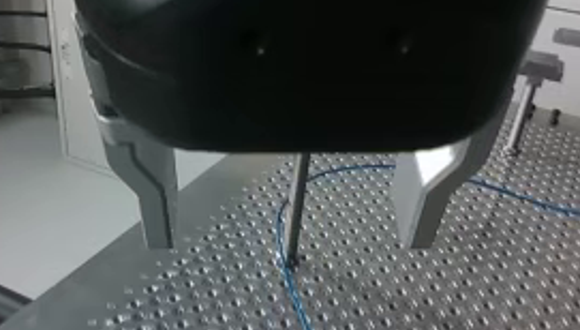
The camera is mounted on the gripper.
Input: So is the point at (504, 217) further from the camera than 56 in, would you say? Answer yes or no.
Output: no
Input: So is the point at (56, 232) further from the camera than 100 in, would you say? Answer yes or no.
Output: no
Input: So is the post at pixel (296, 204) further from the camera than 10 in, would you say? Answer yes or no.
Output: yes
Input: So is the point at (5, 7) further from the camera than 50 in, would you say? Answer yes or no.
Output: yes
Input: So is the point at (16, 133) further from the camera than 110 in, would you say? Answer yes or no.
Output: no
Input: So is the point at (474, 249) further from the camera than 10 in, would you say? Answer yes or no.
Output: yes
